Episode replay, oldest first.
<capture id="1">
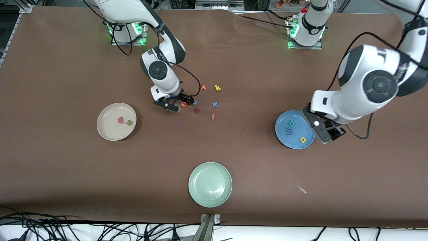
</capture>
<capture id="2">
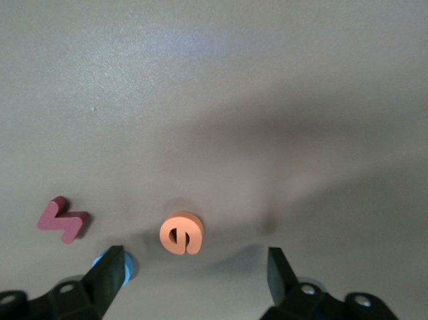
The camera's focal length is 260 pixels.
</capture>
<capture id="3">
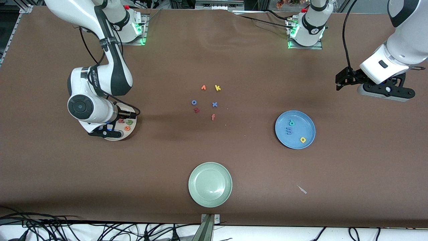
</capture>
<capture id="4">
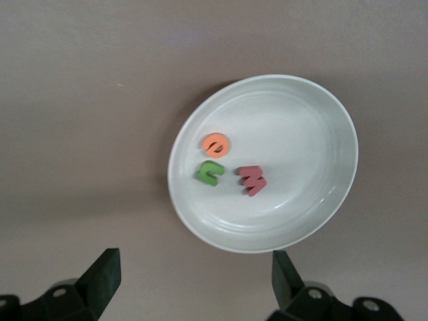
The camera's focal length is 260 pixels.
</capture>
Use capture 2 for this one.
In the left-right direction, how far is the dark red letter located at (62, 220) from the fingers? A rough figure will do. 8 centimetres left
